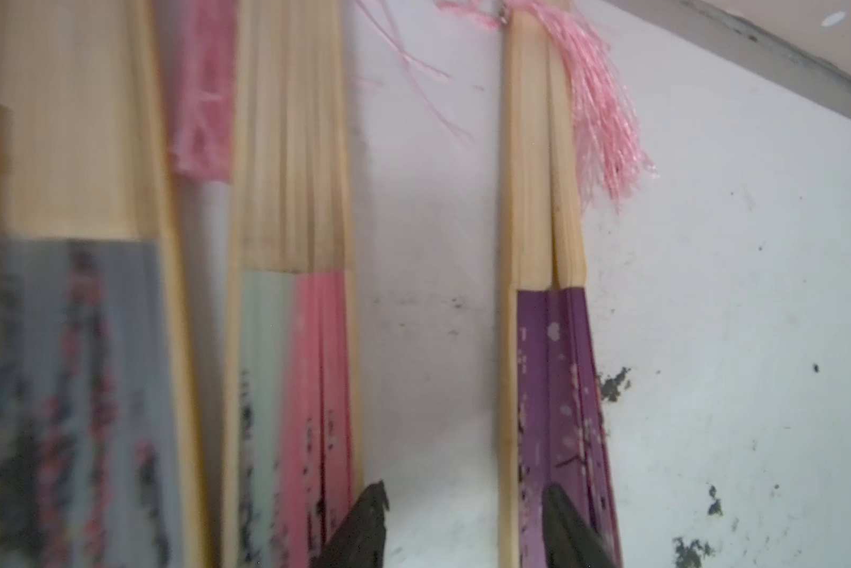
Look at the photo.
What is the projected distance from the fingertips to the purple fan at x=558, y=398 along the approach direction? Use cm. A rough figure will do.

Approx. 3 cm.

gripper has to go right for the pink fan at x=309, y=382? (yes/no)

no

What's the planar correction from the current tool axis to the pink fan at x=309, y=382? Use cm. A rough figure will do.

Go 4 cm left and 3 cm up.

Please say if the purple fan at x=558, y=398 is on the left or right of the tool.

My answer: right.

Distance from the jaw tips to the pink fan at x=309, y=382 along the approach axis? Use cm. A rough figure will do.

Around 1 cm to go.

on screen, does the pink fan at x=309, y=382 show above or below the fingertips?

The pink fan at x=309, y=382 appears above the fingertips in the photo.

